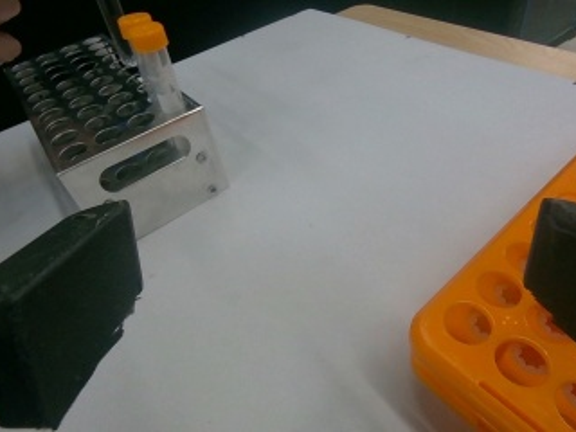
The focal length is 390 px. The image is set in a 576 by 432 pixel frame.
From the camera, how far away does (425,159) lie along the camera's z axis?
0.30 m

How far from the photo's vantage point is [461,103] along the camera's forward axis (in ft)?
1.15

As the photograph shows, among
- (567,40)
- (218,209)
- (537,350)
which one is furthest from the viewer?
(567,40)

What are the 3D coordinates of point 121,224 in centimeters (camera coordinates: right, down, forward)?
(-3.3, 0.2, 8.0)

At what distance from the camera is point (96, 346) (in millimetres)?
72

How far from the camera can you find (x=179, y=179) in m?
0.29

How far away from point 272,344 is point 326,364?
1.26 inches

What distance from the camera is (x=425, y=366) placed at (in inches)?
6.13

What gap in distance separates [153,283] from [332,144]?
0.18m

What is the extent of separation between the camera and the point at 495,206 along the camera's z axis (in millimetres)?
259

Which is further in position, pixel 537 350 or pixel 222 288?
pixel 222 288

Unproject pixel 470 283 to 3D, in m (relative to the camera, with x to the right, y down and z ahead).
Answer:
(0.079, 0.029, 0.165)

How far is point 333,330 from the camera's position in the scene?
0.707ft

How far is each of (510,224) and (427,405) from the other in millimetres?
95

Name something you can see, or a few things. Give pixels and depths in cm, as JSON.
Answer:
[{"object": "orange rack", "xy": [503, 319], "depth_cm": 15.1}]

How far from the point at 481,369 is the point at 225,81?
16.16 inches

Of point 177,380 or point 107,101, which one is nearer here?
point 177,380

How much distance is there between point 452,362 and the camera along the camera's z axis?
0.14m
